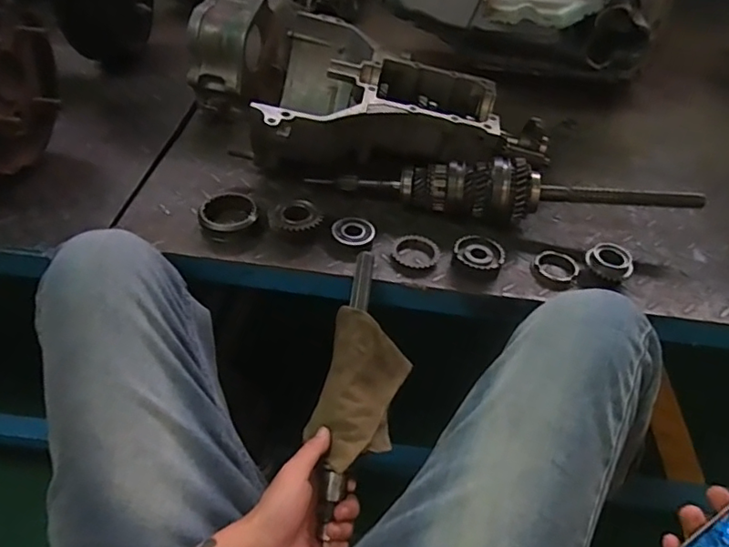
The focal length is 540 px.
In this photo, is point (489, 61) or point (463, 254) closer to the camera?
point (463, 254)

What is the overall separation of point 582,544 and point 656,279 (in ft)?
1.083

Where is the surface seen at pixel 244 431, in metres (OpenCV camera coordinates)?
(-0.177, 0.234, 0.799)

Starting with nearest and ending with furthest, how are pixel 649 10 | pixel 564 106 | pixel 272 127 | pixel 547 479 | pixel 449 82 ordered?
pixel 547 479
pixel 272 127
pixel 449 82
pixel 649 10
pixel 564 106

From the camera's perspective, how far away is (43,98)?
682 mm

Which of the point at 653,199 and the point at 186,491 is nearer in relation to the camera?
the point at 186,491

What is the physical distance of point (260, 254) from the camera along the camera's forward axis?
627mm

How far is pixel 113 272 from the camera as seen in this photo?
0.499 metres

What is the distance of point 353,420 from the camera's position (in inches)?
20.64

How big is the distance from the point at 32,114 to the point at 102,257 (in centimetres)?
29.5

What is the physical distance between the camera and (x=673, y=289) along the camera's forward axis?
2.046 ft

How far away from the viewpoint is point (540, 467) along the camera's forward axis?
447 mm

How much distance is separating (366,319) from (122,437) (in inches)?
9.82

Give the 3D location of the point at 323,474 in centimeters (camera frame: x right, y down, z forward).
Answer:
(-4.0, 19.3, 52.1)

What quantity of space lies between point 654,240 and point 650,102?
0.440m

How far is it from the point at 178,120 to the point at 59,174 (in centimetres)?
17.8

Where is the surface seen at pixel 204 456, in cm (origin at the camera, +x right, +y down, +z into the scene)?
(-14.6, 16.7, 49.5)

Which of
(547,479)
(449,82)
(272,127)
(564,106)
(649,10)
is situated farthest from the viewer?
(564,106)

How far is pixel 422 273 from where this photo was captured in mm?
620

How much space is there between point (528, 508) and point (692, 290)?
1.158ft

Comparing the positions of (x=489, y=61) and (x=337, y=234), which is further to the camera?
(x=489, y=61)

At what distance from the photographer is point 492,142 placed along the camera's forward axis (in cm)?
67.9

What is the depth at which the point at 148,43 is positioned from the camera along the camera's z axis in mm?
996
